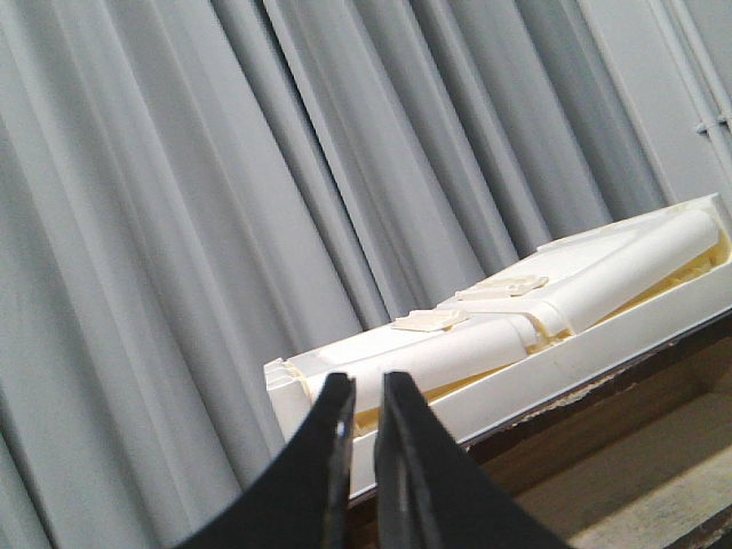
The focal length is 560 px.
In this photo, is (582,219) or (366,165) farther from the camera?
(582,219)

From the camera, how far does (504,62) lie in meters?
1.03

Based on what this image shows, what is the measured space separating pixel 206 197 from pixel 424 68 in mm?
415

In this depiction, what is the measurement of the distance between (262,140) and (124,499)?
546mm

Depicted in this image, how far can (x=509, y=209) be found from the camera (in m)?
0.97

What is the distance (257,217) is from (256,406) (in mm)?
281

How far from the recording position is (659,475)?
14.68 inches

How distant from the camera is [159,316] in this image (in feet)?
2.70

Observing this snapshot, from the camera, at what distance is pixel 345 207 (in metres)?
0.89

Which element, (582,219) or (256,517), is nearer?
(256,517)

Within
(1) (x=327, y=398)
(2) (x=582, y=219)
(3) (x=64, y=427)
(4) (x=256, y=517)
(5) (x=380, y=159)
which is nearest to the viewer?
(4) (x=256, y=517)

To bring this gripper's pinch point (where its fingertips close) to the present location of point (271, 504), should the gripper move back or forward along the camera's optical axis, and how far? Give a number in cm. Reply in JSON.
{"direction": "back", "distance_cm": 4.9}

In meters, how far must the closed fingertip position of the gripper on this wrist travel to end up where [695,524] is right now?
0.29

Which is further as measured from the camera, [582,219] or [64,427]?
[582,219]

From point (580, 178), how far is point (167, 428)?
80.0cm

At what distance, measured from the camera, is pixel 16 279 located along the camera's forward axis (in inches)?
31.12

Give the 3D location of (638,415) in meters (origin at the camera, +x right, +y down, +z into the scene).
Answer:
(0.214, 0.129, 0.447)

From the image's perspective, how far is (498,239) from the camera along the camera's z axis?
0.94m

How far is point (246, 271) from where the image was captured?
85.9 centimetres

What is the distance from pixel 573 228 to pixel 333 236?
455 millimetres

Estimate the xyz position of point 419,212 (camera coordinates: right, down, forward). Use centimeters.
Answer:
(8.5, -6.4, 91.5)

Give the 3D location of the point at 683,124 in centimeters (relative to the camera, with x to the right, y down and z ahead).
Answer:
(60.1, -24.2, 108.0)

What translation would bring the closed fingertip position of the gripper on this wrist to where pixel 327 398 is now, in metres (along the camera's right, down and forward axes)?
(-0.006, -0.008, -0.020)

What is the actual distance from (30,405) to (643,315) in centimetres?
76.1

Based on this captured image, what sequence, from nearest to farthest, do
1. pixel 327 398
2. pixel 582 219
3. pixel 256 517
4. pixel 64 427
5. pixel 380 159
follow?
1. pixel 256 517
2. pixel 327 398
3. pixel 64 427
4. pixel 380 159
5. pixel 582 219

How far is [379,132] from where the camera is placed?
0.92m

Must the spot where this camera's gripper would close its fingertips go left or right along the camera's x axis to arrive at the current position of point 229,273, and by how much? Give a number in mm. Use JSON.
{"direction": "left", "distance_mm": 203}
